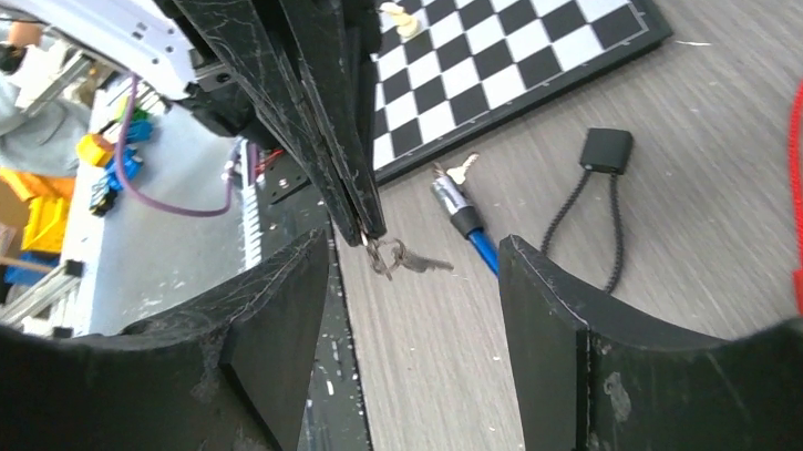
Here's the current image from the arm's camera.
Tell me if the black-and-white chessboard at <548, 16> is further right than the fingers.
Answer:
Yes.
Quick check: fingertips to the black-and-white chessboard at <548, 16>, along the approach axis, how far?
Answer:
Around 32.1 cm forward.
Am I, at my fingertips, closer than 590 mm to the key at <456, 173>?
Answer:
Yes.
